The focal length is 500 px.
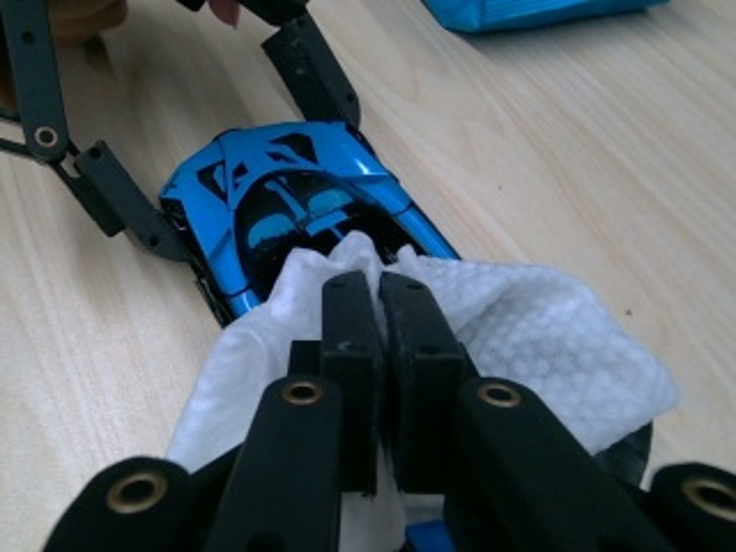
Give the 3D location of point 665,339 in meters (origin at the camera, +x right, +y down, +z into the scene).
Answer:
(0.090, 0.019, 0.161)

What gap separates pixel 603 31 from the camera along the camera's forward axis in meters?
0.244

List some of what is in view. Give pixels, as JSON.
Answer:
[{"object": "white wet wipe", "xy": [537, 334]}]

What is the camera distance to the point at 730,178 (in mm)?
200

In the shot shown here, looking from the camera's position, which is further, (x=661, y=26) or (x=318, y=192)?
(x=661, y=26)

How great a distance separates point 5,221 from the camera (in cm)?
15.7

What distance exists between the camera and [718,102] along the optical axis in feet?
0.732

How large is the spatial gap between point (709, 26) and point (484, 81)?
4.86 inches

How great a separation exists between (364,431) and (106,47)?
21.4cm

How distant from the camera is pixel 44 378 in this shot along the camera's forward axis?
0.436ft

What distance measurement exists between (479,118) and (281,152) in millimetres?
89

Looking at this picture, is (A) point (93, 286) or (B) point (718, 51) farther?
(B) point (718, 51)

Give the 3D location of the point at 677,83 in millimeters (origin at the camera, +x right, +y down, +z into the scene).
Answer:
(133, -83, 227)

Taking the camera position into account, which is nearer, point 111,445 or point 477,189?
point 111,445

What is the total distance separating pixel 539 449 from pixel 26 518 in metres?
0.125

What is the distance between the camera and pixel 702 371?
0.157 m

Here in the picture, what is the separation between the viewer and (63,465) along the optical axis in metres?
0.122

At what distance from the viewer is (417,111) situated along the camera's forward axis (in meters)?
0.204
